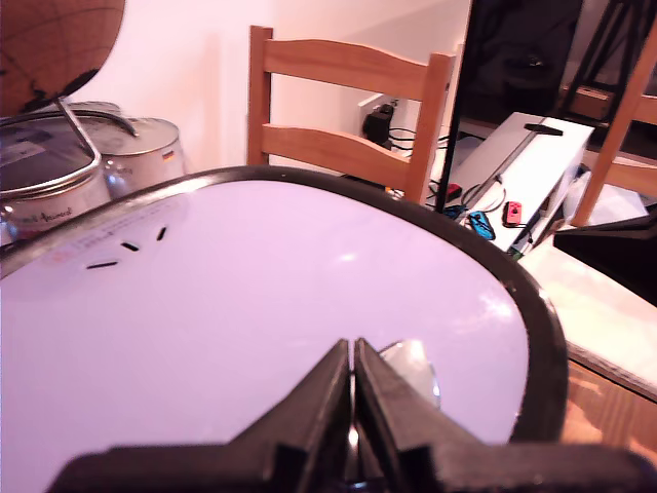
- If you measured from the camera, how much farther would the point at column 325, row 470 be than the point at column 296, row 477?
- Approximately 2.2 cm
- Of the point at column 262, row 437 and the point at column 334, row 374, which has the smaller depth?
- The point at column 262, row 437
- Tell me the distance from the camera to the point at column 337, row 381.
- Approximately 10.3 cm
- Quick one: depth of the point at column 415, row 408?
- Approximately 9.0 cm
- the depth at the point at column 316, row 375?
- Approximately 10.7 cm
